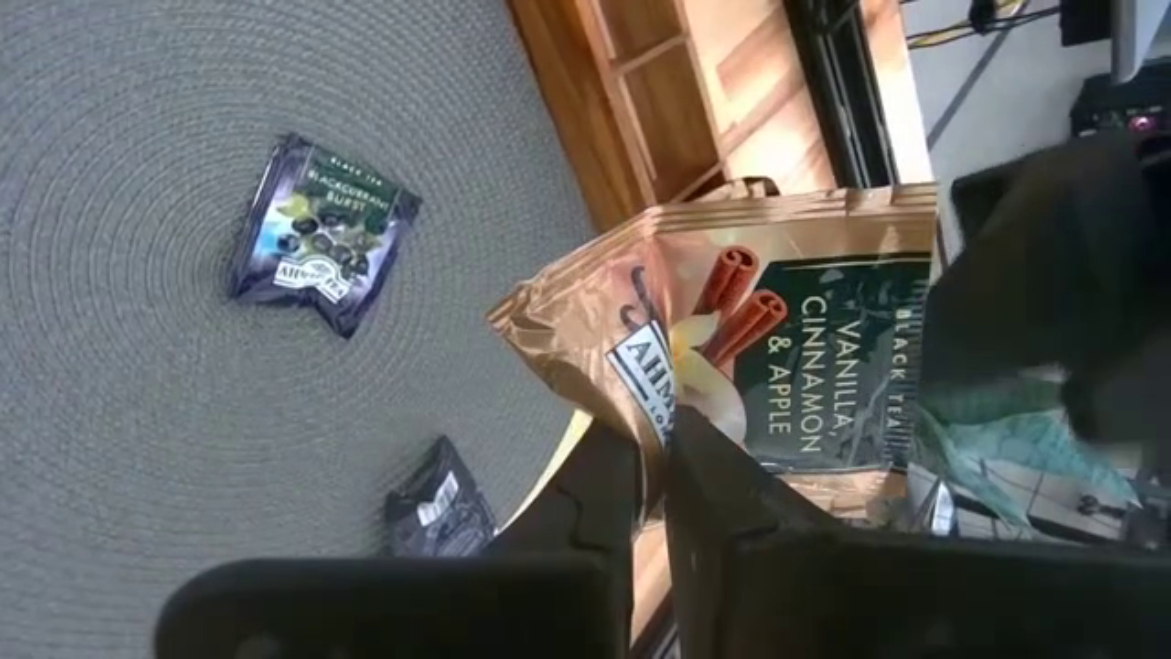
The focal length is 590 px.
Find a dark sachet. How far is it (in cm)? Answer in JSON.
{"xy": [332, 216], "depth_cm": 26.0}
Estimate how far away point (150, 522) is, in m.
0.24
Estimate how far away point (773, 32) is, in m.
0.46
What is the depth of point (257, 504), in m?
0.26
